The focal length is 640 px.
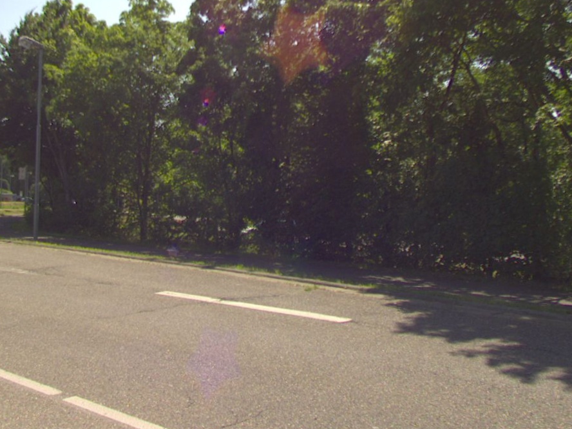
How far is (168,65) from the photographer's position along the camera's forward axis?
23.9 m

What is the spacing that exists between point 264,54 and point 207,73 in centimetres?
217

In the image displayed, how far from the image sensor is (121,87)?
2334 cm

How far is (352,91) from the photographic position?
15783 mm

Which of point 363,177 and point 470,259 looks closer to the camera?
point 470,259

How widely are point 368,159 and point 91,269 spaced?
26.4 ft

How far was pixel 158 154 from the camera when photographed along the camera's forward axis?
24868 millimetres

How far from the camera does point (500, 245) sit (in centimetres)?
1416

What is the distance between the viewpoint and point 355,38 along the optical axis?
14778 millimetres

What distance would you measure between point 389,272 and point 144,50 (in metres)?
13.4

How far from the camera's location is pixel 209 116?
1947 cm

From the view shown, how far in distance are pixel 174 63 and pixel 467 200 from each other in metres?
12.7

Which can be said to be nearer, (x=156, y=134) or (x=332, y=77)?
(x=332, y=77)

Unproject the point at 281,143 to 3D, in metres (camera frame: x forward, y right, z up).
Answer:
(18.61, -0.18, 1.98)

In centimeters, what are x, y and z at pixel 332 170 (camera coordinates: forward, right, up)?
(1706, 115, 113)

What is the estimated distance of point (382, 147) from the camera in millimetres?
16865

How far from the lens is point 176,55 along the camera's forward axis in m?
24.3

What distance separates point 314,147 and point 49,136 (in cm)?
1591

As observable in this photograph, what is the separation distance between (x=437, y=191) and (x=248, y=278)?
6414mm

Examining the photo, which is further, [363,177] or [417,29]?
[363,177]

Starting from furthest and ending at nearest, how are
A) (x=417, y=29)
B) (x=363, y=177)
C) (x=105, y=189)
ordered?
(x=105, y=189) → (x=363, y=177) → (x=417, y=29)

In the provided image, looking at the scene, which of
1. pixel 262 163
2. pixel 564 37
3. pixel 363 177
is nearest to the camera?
pixel 564 37

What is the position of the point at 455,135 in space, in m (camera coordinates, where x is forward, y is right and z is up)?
(14.84, 3.64, 1.71)
